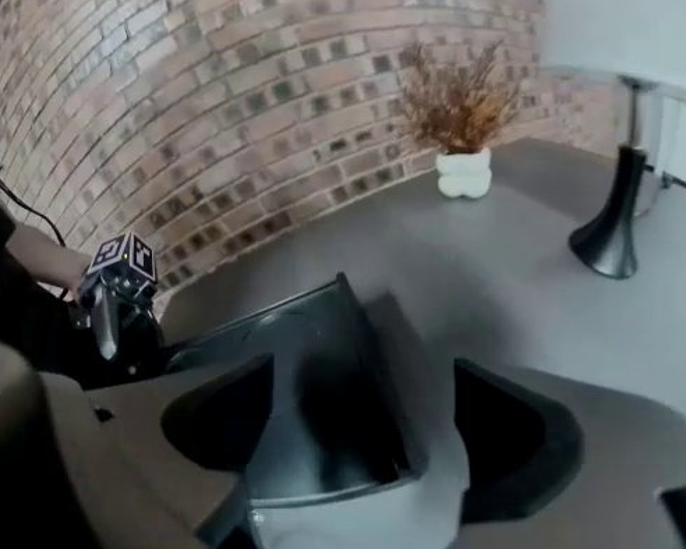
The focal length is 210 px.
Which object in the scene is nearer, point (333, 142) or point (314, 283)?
point (314, 283)

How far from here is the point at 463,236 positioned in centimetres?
26.9

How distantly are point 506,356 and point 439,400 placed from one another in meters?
0.070

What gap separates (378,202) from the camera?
43.4 centimetres

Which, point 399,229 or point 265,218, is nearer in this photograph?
point 399,229

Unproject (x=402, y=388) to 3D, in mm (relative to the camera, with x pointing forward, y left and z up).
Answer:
(166, -49, -99)

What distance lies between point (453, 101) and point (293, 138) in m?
0.387

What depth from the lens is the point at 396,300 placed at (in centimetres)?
23.7

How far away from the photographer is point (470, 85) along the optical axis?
0.194m

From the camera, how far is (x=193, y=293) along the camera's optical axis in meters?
0.439

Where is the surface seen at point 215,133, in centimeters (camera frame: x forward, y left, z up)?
(40.9, 31.8, 33.7)

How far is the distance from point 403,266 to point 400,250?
0.037 m

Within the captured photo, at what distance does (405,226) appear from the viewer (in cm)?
33.6

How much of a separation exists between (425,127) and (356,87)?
28.3 centimetres

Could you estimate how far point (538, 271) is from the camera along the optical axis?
0.182m

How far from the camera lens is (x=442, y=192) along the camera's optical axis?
1.239 ft

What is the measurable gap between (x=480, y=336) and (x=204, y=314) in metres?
0.432

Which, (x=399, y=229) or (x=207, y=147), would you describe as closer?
(x=399, y=229)

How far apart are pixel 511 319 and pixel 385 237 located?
8.59 inches

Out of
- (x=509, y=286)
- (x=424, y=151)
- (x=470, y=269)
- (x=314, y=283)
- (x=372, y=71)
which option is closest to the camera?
(x=509, y=286)

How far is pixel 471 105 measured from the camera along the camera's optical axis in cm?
20.9

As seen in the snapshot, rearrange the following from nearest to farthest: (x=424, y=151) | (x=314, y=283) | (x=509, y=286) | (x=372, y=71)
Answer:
(x=509, y=286)
(x=314, y=283)
(x=372, y=71)
(x=424, y=151)

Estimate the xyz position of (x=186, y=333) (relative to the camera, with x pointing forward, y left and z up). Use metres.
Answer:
(0.337, 0.288, -0.111)
